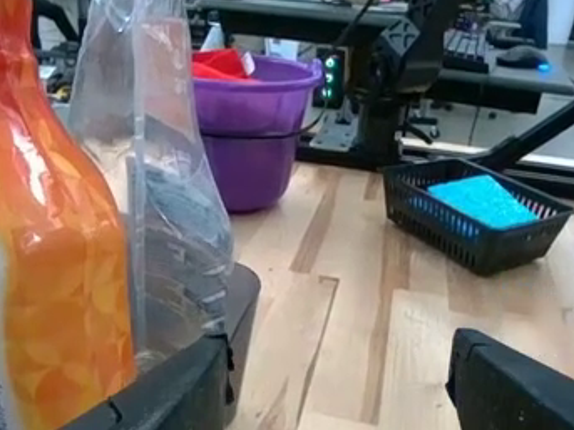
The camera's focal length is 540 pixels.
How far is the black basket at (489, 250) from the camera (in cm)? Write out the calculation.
Real span ~ 16.5 cm
Opposite edges: (384, 173), (545, 250)
Span in the image = sqrt((545 - 384)**2 + (250 - 173)**2) = 178 px
Distance from the camera = focal length * real span / span in the image = 540 * 16.5 / 178 = 50.1 cm
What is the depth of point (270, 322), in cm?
38.7
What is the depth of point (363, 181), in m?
0.66
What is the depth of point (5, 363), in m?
0.20
